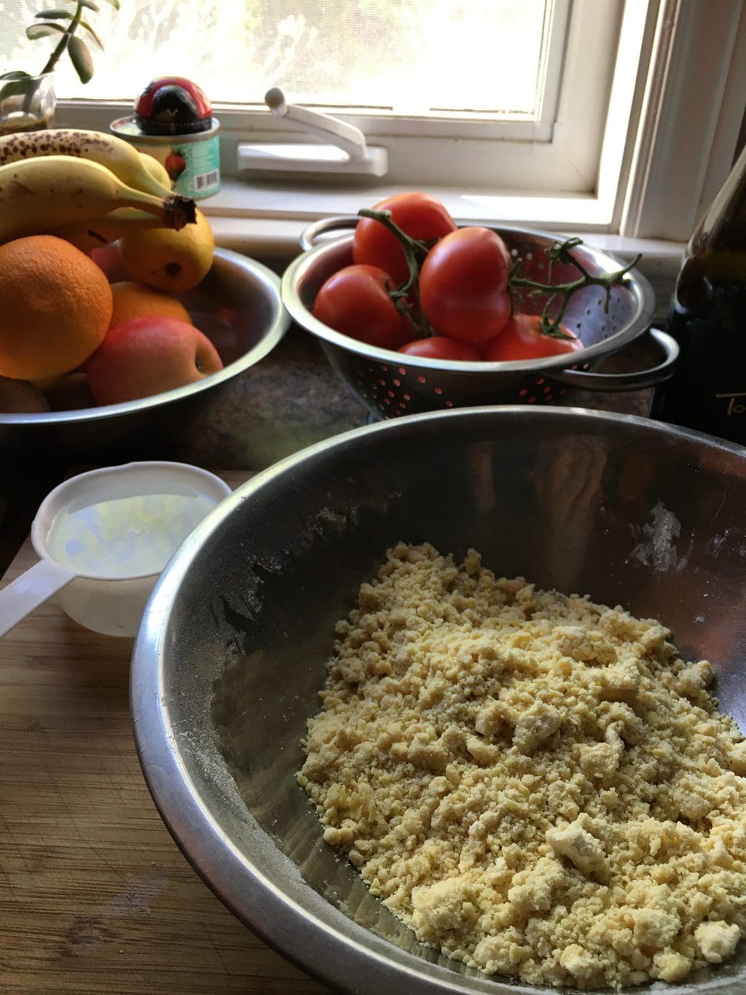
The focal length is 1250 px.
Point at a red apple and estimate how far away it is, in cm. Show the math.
Position in the image: (149, 359)
Edges: (87, 374), (212, 344)
Size in pixels = sqrt((212 - 87)^2 + (374 - 344)^2) = 129 px
Real size ≈ 7.9 cm
Depth = focal length * real size / size in pixels = 1250 * 7.9 / 129 = 76.6 cm
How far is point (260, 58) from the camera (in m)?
0.969
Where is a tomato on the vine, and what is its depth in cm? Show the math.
Position in the image: (467, 285)
Edges: (463, 341), (470, 228)
Size in pixels = sqrt((470 - 463)^2 + (341 - 228)^2) = 113 px
Real size ≈ 6.8 cm
Depth = focal length * real size / size in pixels = 1250 * 6.8 / 113 = 75.2 cm
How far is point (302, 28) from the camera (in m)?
0.946
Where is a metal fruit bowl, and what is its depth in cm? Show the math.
Position in the image: (482, 380)
Edges: (291, 315), (677, 348)
Size in pixels = sqrt((677 - 291)^2 + (348 - 315)^2) = 387 px
Real size ≈ 22.7 cm
Depth = focal length * real size / size in pixels = 1250 * 22.7 / 387 = 73.3 cm
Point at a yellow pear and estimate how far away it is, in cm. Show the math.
Position in the image: (170, 255)
Edges: (123, 262), (214, 248)
Size in pixels = sqrt((214 - 123)^2 + (262 - 248)^2) = 92 px
Real size ≈ 6.0 cm
Depth = focal length * real size / size in pixels = 1250 * 6.0 / 92 = 81.5 cm
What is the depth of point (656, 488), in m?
0.676
